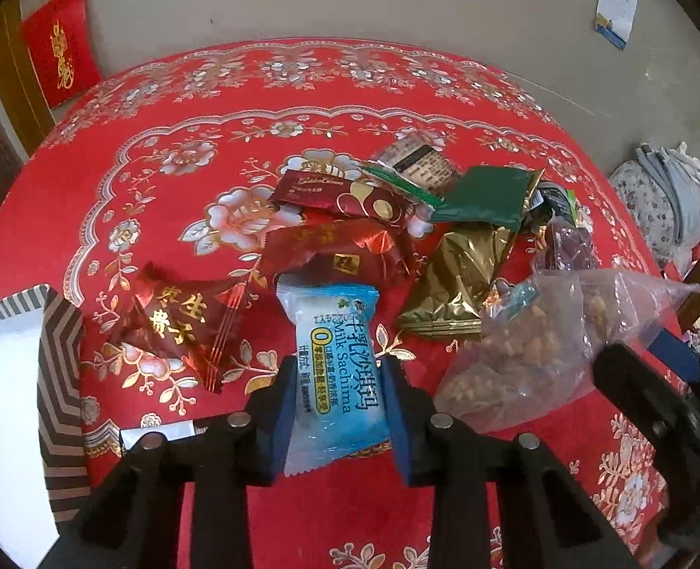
**Question:** Let me know the depth of the spot at (395, 129). Give it in cm. Just the number.
**Answer:** 24.1

**Question:** Compute the depth of the pale blue Milk Sachima packet seen at (335, 363) in camera coordinates. Give it in cm. Just the number.
**Answer:** 11.0

**Question:** Work out how far the spot at (326, 444) is from the red tablecloth seen at (150, 132). Give it in cm. Just the number.
**Answer:** 29.6

**Question:** How far is the red tablecloth seen at (150, 132) from me, looking through this camera? Give it in cm. Just the number.
**Answer:** 20.8

**Question:** Depth difference? the spot at (583, 240) vs. the spot at (368, 391). Give it in cm. Just the number.
**Answer:** 4.4

**Question:** Answer this for the image: the spot at (326, 444) closer to the camera than the spot at (193, 80)? Yes or no?
**Answer:** Yes

**Question:** From where this photo was taken, how far away is the spot at (396, 127)? Give it in cm. Just the number.
**Answer:** 24.3

**Question:** Find the depth of the spot at (161, 400). Give it in cm. Just the number.
**Answer:** 11.3

